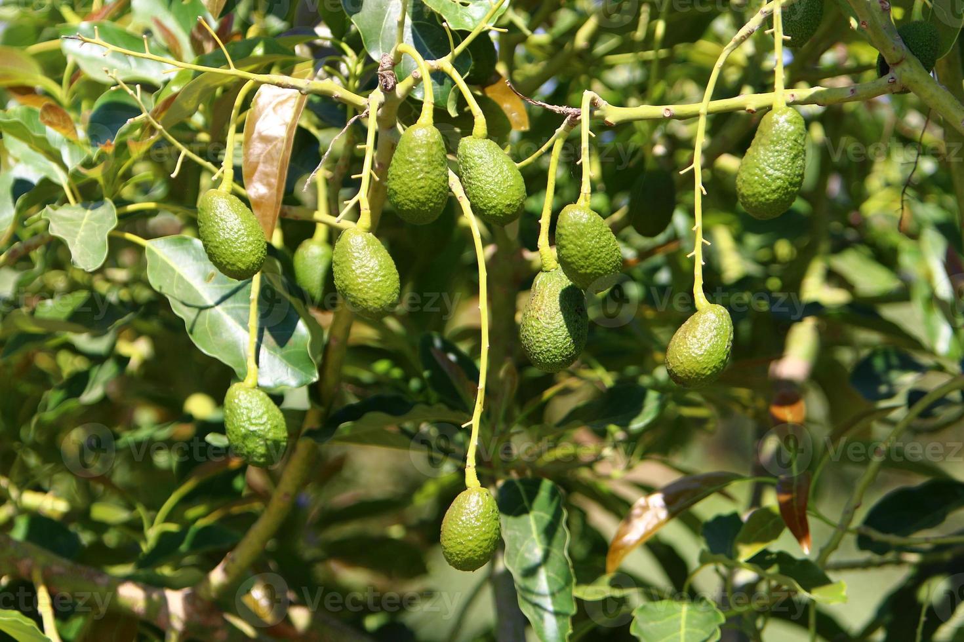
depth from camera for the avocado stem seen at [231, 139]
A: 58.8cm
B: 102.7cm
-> B
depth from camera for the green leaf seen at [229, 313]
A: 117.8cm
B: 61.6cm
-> A
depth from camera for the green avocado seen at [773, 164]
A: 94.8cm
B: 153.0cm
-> A
